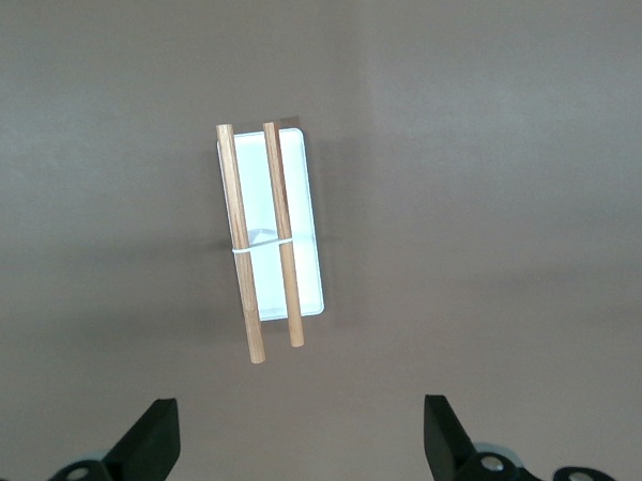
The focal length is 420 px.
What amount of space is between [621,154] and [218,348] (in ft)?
1.927

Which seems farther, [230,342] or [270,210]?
[230,342]

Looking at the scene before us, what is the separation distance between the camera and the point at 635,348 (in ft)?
1.876

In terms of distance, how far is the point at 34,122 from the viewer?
0.505 metres

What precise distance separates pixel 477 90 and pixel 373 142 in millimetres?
143

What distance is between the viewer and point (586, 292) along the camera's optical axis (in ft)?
1.825

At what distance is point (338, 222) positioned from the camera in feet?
1.750

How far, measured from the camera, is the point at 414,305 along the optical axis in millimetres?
554

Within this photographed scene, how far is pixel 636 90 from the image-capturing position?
514mm

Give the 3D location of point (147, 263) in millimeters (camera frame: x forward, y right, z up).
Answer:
(537, -224, -30)

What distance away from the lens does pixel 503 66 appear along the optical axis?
0.506 metres

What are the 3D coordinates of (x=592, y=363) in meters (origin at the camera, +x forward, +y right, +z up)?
(0.574, 0.386, -0.176)

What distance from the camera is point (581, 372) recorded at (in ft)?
1.890

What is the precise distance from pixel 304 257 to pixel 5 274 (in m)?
0.383

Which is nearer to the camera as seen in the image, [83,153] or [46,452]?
[83,153]

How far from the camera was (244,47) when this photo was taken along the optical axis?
49.6 centimetres

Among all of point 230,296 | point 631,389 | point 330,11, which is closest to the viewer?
point 330,11

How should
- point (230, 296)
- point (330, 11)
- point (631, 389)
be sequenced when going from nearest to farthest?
point (330, 11) → point (230, 296) → point (631, 389)

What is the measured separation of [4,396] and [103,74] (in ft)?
1.462

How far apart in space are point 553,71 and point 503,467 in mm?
545

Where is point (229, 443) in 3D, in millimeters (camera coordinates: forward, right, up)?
(582, -130, -288)

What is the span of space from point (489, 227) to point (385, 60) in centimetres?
24.9

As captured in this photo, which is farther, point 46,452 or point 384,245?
point 46,452
